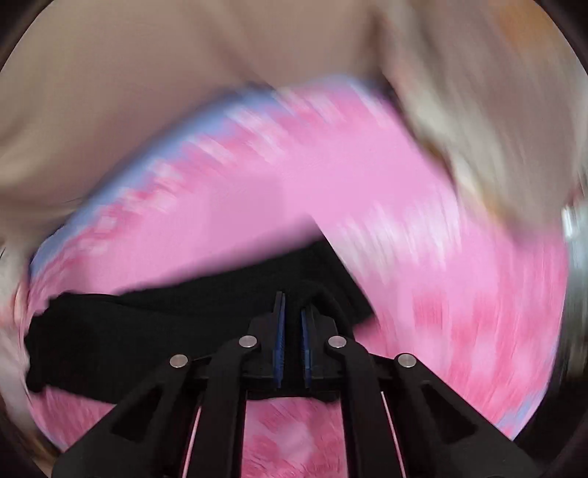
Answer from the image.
Q: Estimate the camera's range to the spot at pixel 160,218.
Options: 311 millimeters | 562 millimeters
A: 311 millimeters
Q: What's the as-the-crow-flies distance from the spot at pixel 135,232 to the spot at pixel 237,77?
Options: 345 millimeters | 644 millimeters
A: 345 millimeters
Q: Depth reading at the spot at pixel 278,368?
Options: 67 millimeters | 135 millimeters
A: 67 millimeters
